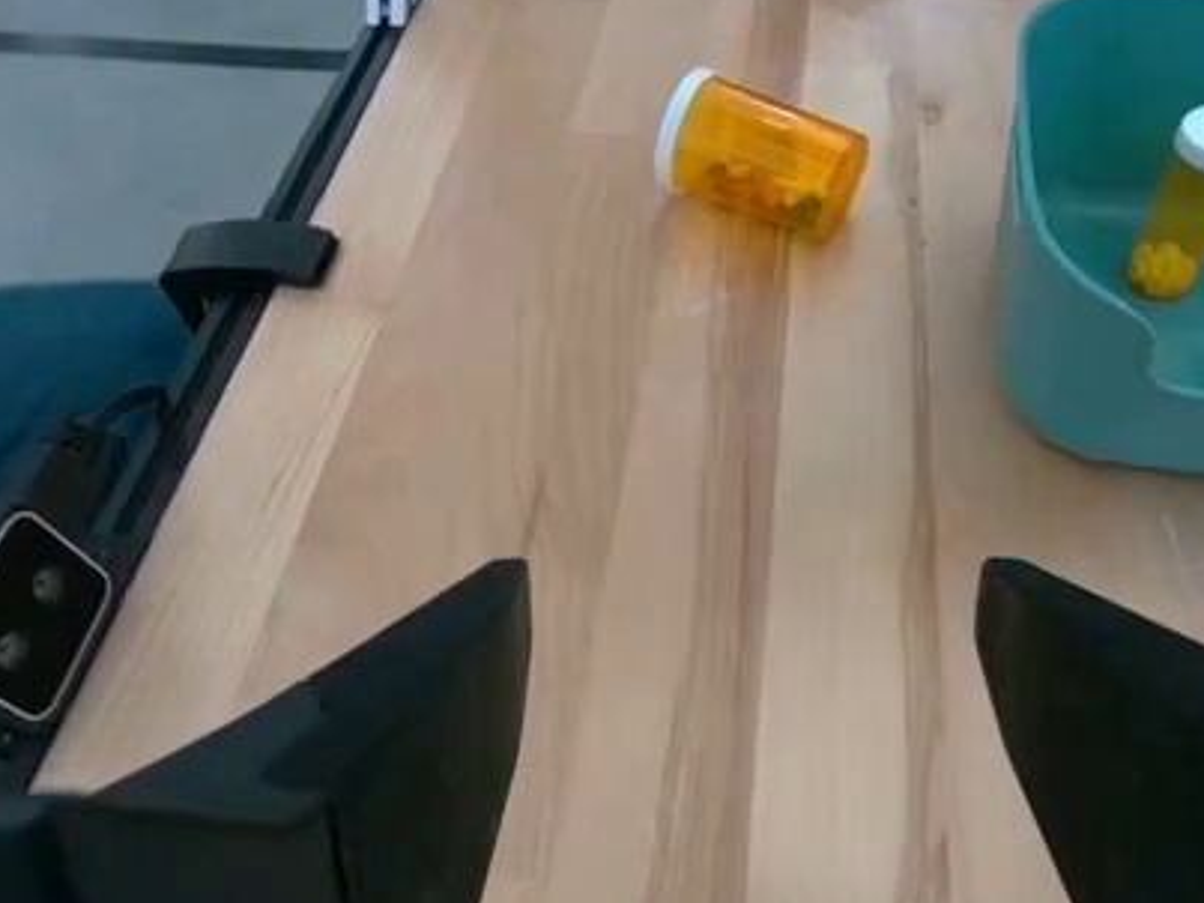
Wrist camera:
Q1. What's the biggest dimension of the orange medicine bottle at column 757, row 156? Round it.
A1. about 7 cm

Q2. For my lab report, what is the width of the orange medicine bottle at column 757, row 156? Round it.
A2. about 4 cm

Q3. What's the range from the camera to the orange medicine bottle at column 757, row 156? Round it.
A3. about 34 cm

